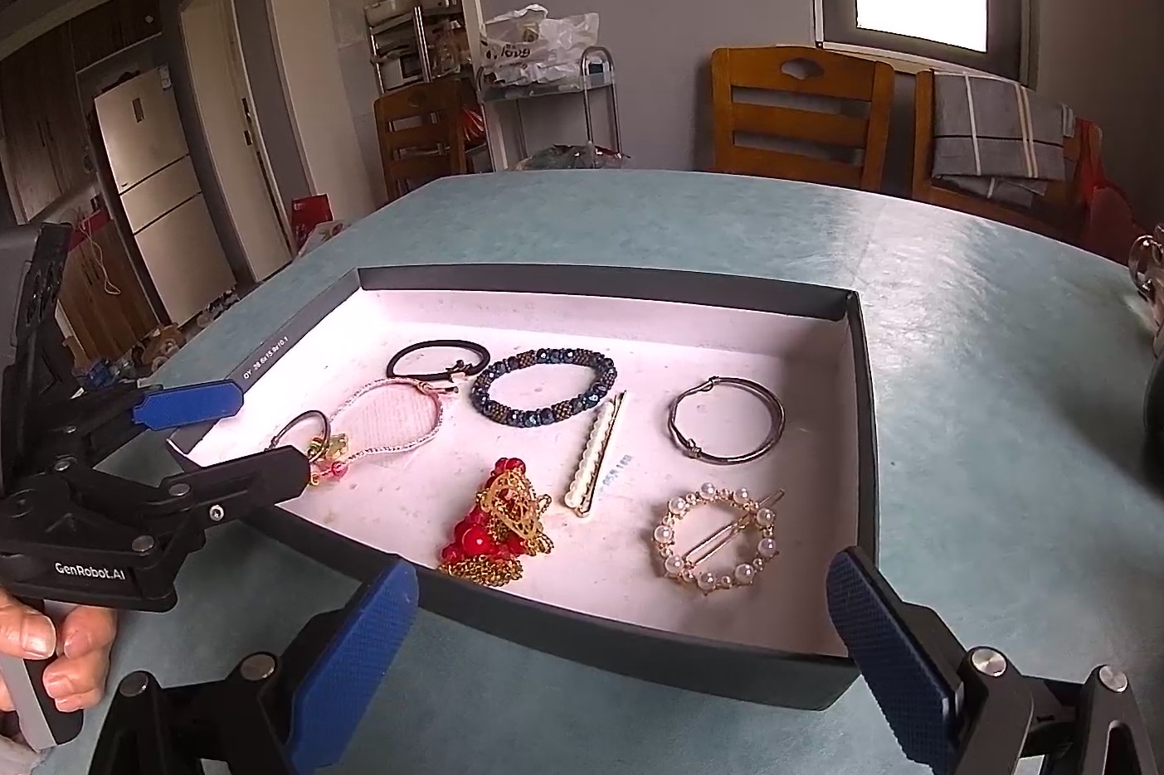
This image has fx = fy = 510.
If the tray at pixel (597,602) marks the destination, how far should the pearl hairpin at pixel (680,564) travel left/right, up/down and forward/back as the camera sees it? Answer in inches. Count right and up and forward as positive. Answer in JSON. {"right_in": -1.0, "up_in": -0.5, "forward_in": 0.0}
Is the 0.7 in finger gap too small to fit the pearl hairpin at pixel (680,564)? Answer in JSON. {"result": true}
